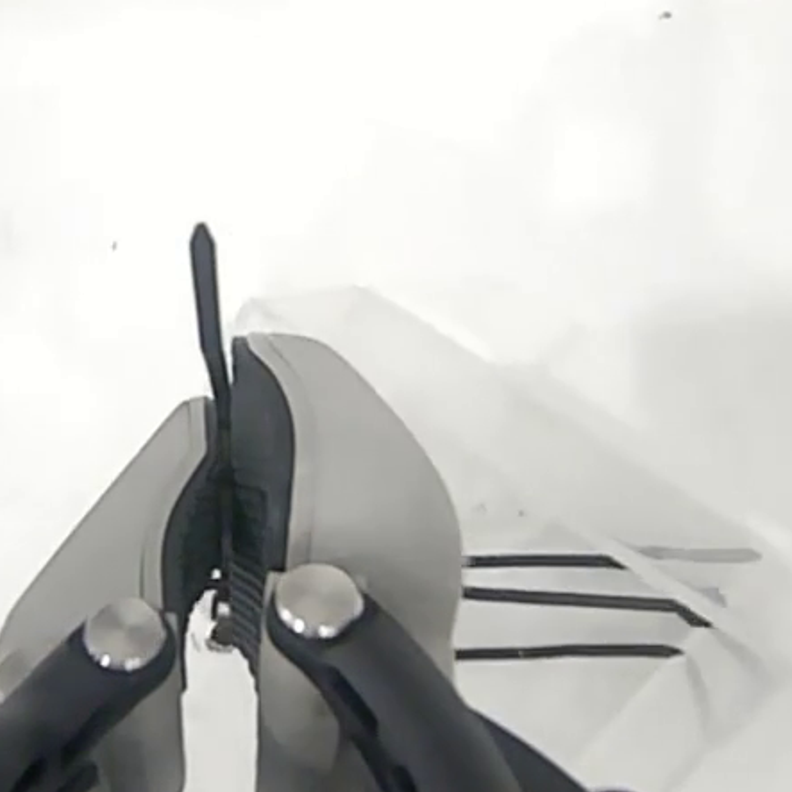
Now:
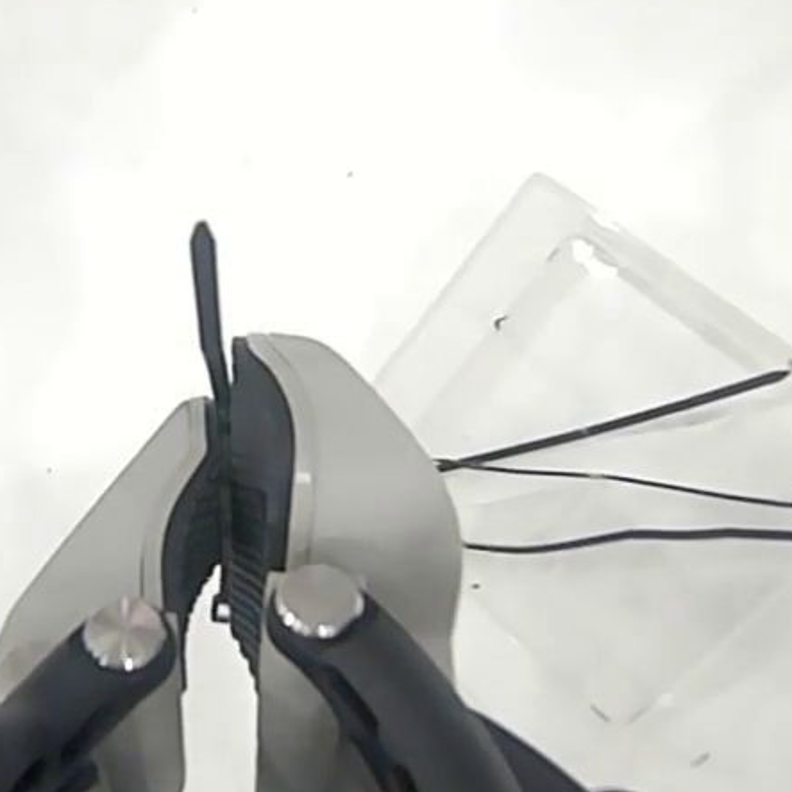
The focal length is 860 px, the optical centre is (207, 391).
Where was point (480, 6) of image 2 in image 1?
[205, 25]
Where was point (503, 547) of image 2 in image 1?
hidden
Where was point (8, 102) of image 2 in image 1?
out of view
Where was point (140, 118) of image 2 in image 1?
out of view
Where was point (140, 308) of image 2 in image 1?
out of view
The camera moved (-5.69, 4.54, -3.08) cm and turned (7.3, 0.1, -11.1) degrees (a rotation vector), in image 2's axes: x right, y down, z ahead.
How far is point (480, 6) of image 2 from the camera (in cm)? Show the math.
Match in image 1: (205, 25)
Lens distortion: small
Without the rotation = (205, 25) rotated by (-7.3, -0.1, 11.1) degrees = (261, 154)
Parallax in x = 261 - 480 = -219 px
Pixels from centre = 261 - 207 = 54 px
Depth = (focal length * move right - pixels from centre * move ahead) / parallax = (860 * (-5.69) - 54 * (-3.08)) / (-219) = (-4893.4 - (-166.32)) / (-219) = -4727.08 / (-219) = 21.6 cm
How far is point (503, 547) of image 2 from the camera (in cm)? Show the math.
Match in image 1: hidden, so can't triangulate
Depth ~ 20.7 cm
